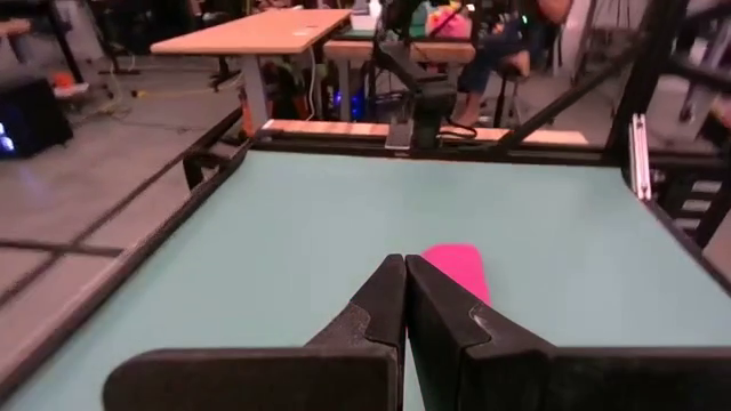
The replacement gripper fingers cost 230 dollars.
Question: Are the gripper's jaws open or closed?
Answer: Closed

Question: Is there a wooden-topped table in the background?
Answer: Yes, there is.

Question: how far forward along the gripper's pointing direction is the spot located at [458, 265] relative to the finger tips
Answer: 12.6 in

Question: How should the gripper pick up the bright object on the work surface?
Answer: Open the jaws, line them up on either side of the pink object, and close gently.

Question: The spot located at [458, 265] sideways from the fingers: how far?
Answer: Right: 4.0 in

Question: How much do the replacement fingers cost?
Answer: 230 dollars

